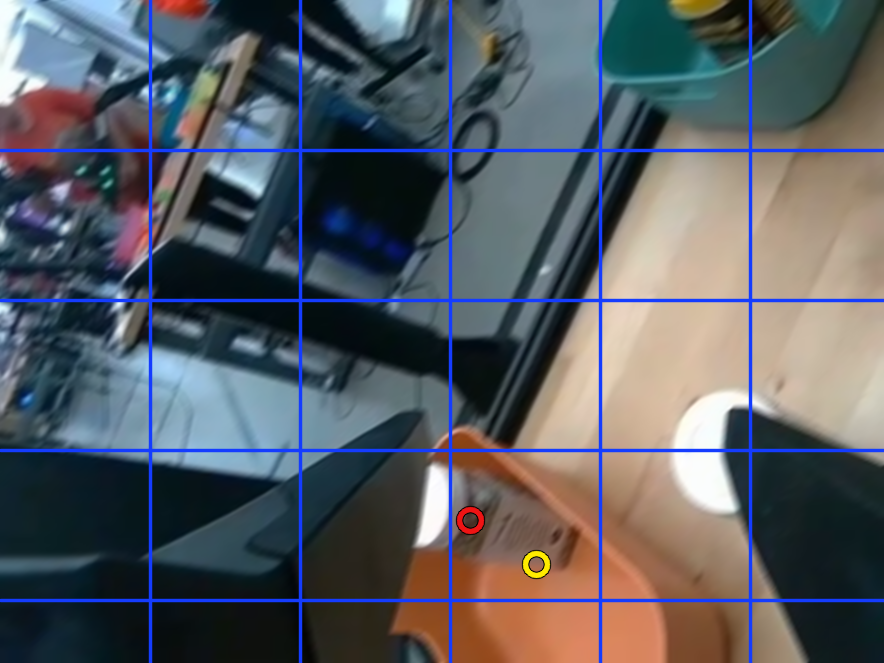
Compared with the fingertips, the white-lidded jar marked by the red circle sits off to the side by 1.3 inches to the left.
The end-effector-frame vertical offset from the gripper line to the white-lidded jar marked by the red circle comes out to 5.9 inches down.
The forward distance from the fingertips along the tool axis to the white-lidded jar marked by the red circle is 6.9 inches.
